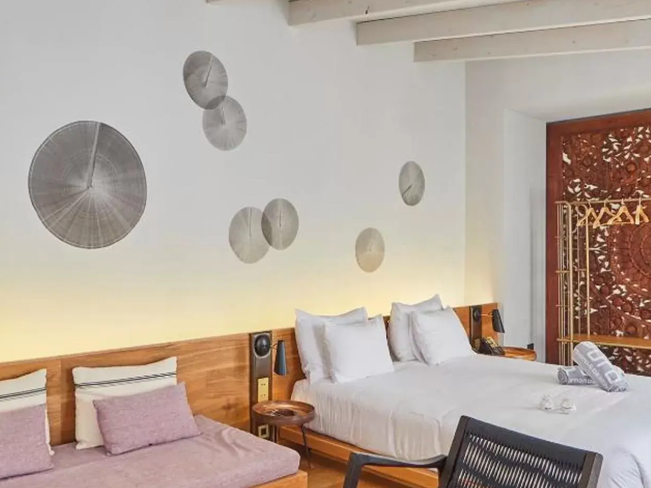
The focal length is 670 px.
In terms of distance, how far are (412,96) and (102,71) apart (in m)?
3.08

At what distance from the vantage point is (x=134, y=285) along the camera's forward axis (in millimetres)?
3969

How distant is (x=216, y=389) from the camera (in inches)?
167

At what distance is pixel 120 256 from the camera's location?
12.8 ft

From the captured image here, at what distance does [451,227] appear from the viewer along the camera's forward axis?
21.5 ft

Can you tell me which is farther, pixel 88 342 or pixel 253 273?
pixel 253 273

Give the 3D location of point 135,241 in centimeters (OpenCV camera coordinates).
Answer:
(-117, -1, 398)

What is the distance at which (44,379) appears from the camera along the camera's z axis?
322cm

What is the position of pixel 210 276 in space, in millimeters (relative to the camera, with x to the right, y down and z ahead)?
(-783, 216, 4417)

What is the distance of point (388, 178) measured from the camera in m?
5.86

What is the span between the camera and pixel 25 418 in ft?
9.83

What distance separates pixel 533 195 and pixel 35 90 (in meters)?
5.04

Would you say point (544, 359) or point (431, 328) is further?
point (544, 359)

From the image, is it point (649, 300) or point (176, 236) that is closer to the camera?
point (176, 236)

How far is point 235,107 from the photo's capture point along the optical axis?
4.62 metres

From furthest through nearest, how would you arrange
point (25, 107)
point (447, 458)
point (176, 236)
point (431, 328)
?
point (431, 328), point (176, 236), point (25, 107), point (447, 458)

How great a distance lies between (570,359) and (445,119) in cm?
269

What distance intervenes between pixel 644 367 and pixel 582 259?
1.12 m

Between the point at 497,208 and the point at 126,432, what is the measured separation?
14.0ft

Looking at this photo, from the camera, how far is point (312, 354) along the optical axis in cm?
458

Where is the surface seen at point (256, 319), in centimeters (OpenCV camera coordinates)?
(-51, 54, 473)

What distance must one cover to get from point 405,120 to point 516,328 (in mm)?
2357

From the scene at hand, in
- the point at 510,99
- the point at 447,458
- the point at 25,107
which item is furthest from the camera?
the point at 510,99
